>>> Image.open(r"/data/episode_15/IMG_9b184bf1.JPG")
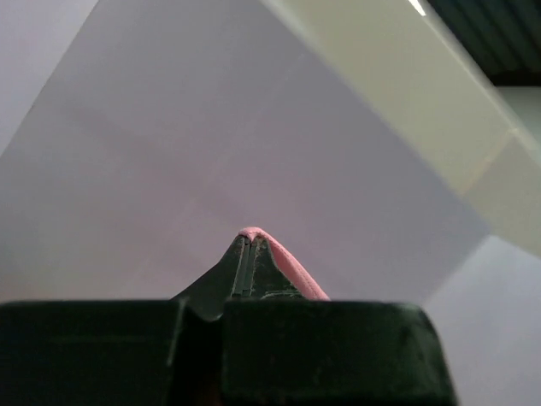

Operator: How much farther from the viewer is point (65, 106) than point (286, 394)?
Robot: approximately 53.4 cm
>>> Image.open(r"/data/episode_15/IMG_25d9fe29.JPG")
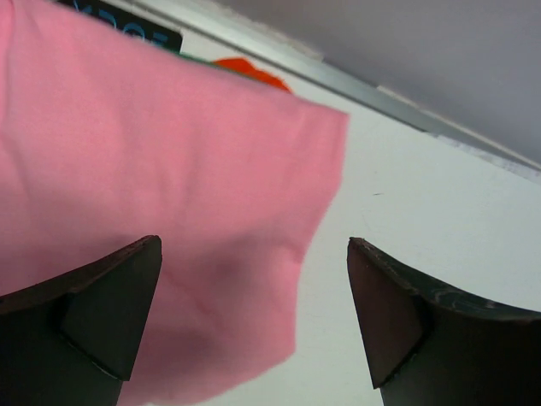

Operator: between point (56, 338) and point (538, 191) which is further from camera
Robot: point (538, 191)
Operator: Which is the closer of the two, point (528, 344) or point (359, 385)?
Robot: point (528, 344)
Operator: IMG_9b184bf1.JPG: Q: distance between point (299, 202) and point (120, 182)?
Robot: approximately 33.3 cm
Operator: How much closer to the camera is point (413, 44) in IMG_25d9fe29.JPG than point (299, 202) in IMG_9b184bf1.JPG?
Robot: 32.9 cm
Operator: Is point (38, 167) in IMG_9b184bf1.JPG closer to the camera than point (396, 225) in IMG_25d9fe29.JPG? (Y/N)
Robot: N
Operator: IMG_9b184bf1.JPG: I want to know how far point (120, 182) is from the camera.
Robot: approximately 61.5 cm
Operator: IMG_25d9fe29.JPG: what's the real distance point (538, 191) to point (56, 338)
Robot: approximately 58.9 cm
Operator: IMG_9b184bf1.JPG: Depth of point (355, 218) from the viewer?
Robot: approximately 64.0 cm
